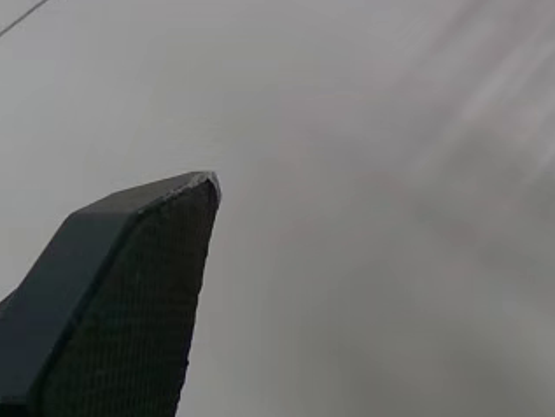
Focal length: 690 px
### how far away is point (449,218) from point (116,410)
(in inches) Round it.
Around 6 in.

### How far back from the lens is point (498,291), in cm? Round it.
Around 20 cm.

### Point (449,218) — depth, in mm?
Around 216 mm.

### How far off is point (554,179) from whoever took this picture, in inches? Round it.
Around 9 in.

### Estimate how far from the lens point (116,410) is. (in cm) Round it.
Around 7 cm.

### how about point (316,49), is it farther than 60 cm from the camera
No.

